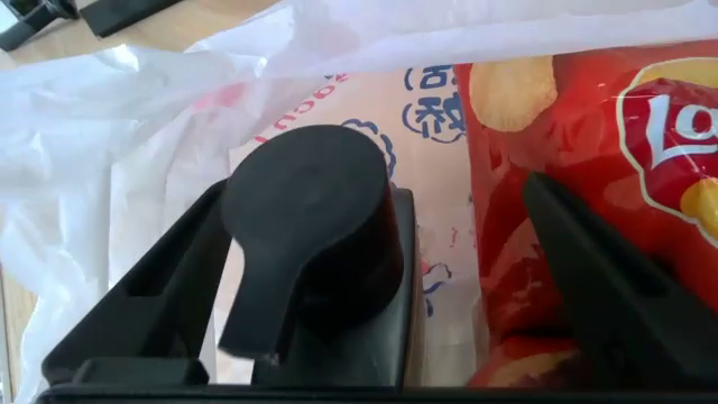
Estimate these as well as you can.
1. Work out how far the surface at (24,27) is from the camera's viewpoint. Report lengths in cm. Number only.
64
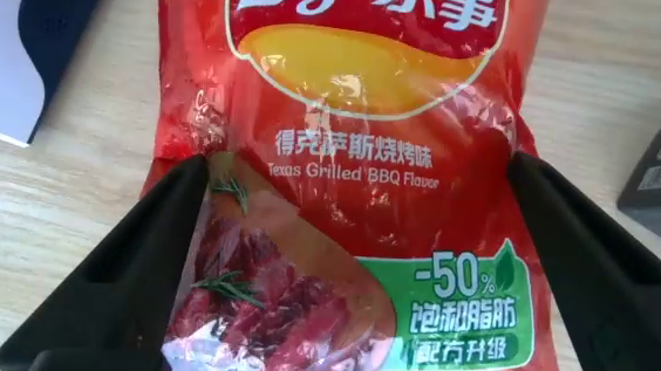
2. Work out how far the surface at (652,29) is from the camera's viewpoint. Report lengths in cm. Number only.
18
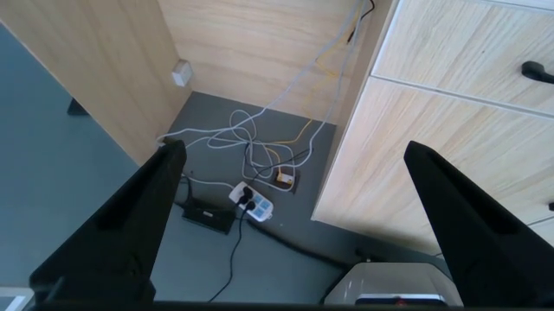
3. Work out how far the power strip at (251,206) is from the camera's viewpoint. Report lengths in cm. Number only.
102
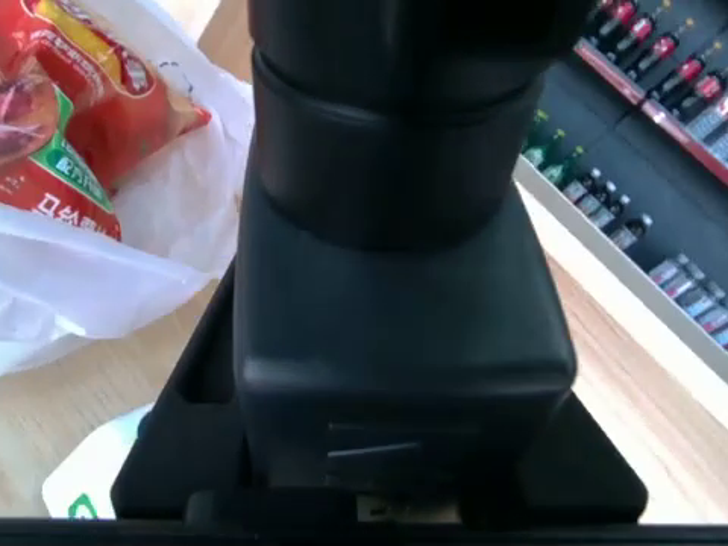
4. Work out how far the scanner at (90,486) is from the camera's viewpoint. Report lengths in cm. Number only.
16
